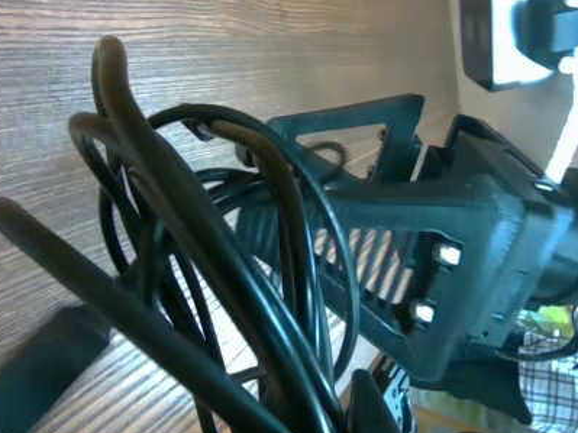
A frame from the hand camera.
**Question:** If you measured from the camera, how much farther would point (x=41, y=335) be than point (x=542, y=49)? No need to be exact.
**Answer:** 7 centimeters

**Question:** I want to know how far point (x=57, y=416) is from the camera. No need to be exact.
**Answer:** 22 centimeters

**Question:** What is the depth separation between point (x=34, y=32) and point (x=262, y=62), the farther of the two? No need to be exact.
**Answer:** 13 centimeters

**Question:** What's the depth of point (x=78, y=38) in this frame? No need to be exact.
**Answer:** 23 centimeters

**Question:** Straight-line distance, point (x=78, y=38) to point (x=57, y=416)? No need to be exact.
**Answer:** 18 centimeters

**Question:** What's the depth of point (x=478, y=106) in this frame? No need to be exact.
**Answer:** 74 centimeters

